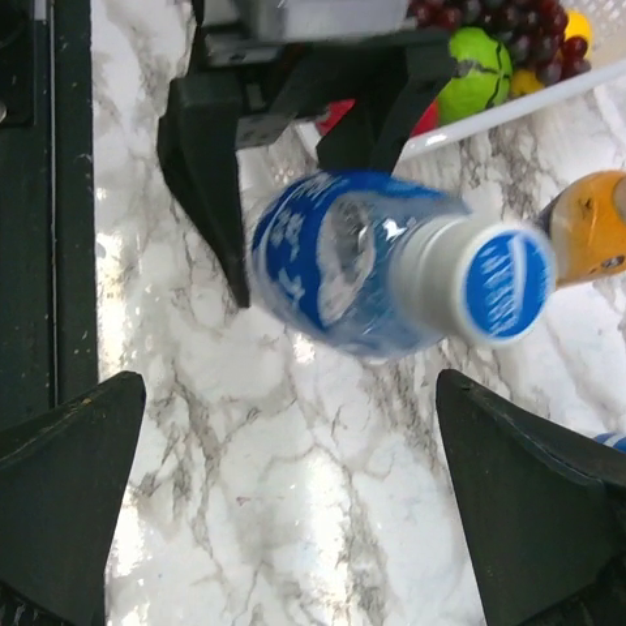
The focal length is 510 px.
From the camera's view, to which side is the white cap seen at x=475, y=277 displaced from the gripper, left or right?
A: right B: left
-> A: right
Should a gripper that must stay clear of the blue-labelled bottle seen at x=373, y=261 avoid moving left from the white cap seen at x=475, y=277, as seen by the camera?
A: yes B: no
-> A: yes
If you edit the photo so the small blue cap seen at x=509, y=283 and the blue-labelled bottle seen at x=373, y=261 trade places, would the blue-labelled bottle seen at x=373, y=261 then be on the right or left of the small blue cap seen at x=509, y=283?
A: left B: right
-> B: right
If I widen the canvas only on the side where the small blue cap seen at x=509, y=283 lies relative to the gripper, do I extend the left or right edge?
A: right B: left
-> A: right
